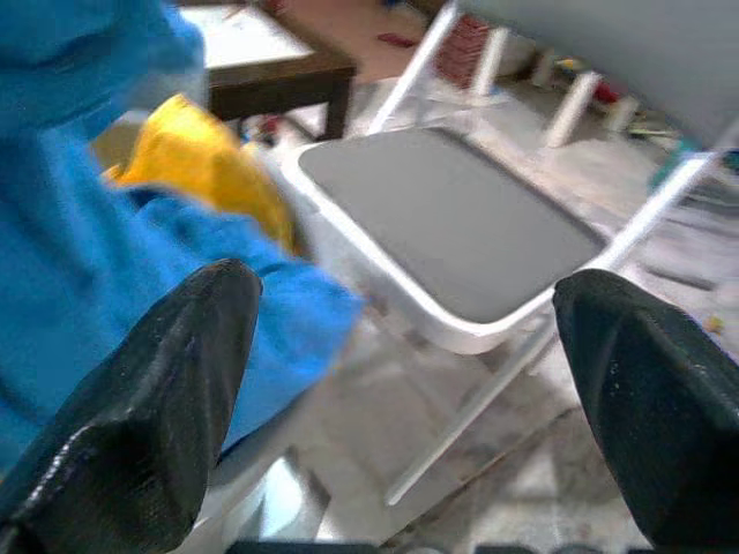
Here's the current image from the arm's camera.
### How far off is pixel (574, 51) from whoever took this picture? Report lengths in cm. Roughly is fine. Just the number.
64

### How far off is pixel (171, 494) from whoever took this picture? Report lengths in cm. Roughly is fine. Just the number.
7

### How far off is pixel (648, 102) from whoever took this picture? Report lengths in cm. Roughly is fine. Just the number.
59

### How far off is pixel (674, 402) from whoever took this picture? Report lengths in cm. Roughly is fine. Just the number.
7

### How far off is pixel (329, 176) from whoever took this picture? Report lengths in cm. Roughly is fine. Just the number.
64

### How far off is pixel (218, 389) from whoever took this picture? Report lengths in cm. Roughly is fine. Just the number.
8

